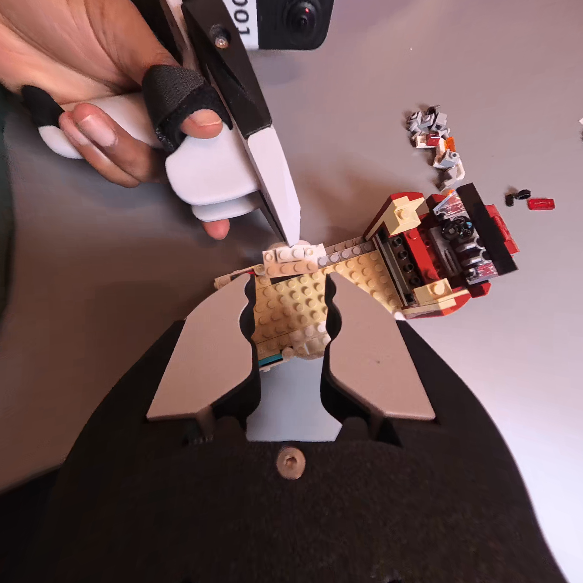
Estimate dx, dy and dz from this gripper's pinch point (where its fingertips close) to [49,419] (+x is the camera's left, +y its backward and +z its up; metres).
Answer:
(0.160, -0.018, -0.093)

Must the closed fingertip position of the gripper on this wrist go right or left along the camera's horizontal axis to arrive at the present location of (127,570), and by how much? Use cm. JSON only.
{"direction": "left", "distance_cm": 2.5}

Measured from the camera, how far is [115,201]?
18.9 centimetres

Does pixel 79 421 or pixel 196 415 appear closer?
pixel 196 415

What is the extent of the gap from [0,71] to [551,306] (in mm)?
353

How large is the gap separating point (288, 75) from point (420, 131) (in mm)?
121

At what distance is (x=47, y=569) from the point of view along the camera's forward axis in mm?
40

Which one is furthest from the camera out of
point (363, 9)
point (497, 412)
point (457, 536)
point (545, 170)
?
point (363, 9)

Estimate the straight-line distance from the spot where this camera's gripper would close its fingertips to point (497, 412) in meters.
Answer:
0.164

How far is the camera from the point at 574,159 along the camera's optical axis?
193 mm

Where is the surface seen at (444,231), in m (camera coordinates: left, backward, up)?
(-0.090, -0.143, 0.035)

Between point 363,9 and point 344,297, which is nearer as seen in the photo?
point 344,297

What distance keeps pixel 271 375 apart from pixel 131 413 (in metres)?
0.111

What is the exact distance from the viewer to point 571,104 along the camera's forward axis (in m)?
0.201

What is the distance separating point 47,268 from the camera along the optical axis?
180 millimetres

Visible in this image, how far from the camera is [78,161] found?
7.70 inches

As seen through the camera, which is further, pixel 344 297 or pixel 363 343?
pixel 344 297

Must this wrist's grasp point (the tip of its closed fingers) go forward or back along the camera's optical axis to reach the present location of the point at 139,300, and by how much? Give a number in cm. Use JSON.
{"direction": "forward", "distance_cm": 3.2}

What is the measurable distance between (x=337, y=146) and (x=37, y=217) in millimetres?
239

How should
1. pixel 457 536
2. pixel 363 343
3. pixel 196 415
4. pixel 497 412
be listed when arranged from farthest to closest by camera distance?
pixel 497 412 → pixel 363 343 → pixel 196 415 → pixel 457 536

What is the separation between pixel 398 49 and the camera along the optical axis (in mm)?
213

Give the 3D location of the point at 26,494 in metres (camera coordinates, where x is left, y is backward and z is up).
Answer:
(0.153, -0.142, -0.118)

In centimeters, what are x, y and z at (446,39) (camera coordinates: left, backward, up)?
(-13.5, -21.4, 22.0)

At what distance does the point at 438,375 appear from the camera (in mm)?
72

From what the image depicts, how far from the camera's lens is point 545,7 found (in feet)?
0.719

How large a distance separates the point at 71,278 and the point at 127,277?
0.135 feet

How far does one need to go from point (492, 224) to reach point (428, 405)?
0.106m
